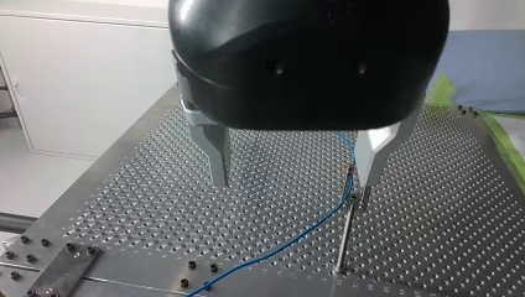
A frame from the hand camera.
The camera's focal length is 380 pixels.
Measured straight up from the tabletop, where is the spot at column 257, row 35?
Roughly 37.6 cm
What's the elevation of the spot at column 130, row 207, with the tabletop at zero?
Roughly 0.0 cm
